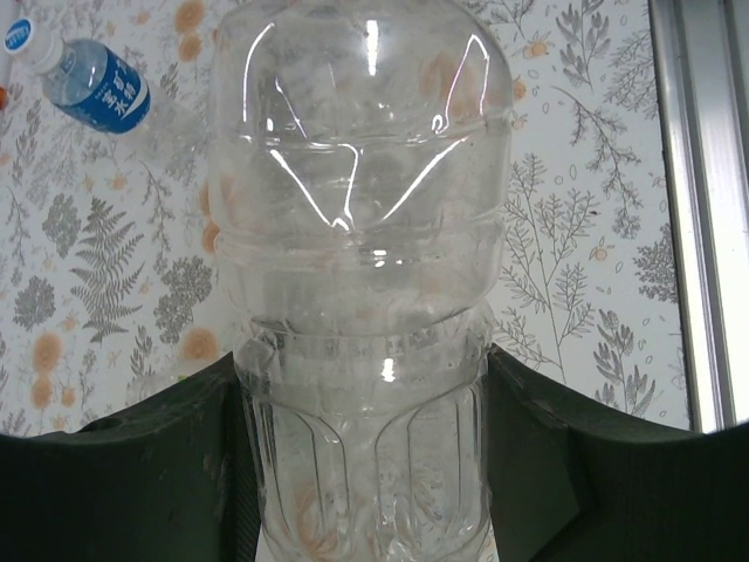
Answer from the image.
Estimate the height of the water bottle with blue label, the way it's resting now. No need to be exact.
~0.16 m

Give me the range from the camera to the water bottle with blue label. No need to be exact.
~0.34 m

